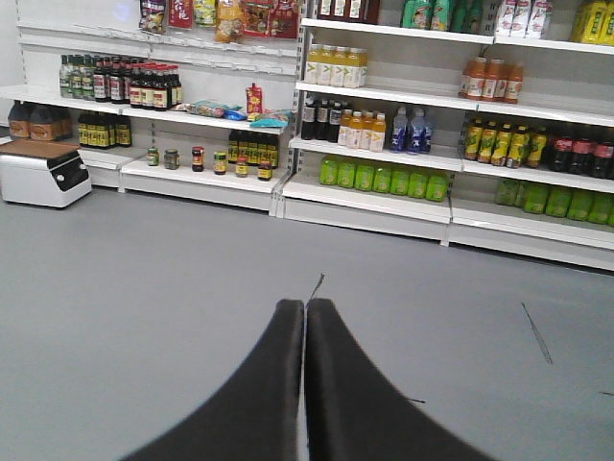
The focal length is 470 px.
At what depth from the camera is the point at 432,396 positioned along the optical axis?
1.454 m

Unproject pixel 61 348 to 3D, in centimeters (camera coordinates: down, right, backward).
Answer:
(41.4, -76.0, -150.1)

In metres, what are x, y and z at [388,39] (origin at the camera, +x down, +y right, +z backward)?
(-0.949, 0.449, -2.560)

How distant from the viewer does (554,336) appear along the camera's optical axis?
181.0cm

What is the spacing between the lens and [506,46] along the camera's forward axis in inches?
96.21

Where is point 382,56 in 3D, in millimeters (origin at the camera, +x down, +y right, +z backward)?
(-876, 425, -2602)

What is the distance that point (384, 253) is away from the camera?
92.23 inches

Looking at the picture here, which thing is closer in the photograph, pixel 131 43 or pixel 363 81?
pixel 363 81

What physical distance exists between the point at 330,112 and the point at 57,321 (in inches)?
64.02

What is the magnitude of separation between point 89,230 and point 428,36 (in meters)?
1.840

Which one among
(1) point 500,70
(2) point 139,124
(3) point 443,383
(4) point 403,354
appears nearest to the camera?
(3) point 443,383

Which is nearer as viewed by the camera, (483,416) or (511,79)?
(483,416)

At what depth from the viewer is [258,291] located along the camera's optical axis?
191.3 centimetres

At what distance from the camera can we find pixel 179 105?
281.6cm

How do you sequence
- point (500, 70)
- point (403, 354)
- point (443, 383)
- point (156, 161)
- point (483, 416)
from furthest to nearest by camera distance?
point (156, 161), point (500, 70), point (403, 354), point (443, 383), point (483, 416)

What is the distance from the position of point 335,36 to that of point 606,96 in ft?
4.707

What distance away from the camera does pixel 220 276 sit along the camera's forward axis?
78.59 inches

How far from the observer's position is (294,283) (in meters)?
1.994

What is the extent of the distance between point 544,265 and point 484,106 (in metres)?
0.849

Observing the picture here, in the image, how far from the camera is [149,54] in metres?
2.905

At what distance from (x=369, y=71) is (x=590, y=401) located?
1.884 m

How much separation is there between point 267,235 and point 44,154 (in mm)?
1236

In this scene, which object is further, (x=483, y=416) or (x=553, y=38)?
(x=553, y=38)
